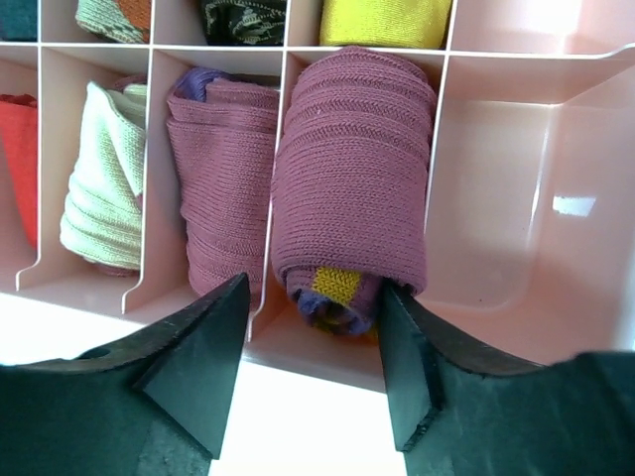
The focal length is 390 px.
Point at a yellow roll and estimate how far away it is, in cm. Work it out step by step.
Position in the image: (385, 20)
Edge pixels: (320, 24), (447, 24)
Apparent size = 447 - 320 = 127 px
True size ≈ 5.3 cm
Depth = focal length * true size / apparent size = 390 * 5.3 / 127 = 16.3 cm
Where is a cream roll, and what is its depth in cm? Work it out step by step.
Position in the image: (100, 188)
Edge pixels: (99, 264), (105, 89)
Apparent size = sqrt((105 - 99)^2 + (264 - 89)^2) = 175 px
True size ≈ 8.0 cm
Depth = focal length * true size / apparent size = 390 * 8.0 / 175 = 17.8 cm
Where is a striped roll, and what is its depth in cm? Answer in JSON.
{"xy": [348, 198], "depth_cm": 12.9}
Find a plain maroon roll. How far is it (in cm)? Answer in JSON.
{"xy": [220, 169], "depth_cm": 16.4}
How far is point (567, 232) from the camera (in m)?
0.175
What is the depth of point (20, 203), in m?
0.208
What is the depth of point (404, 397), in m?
0.095
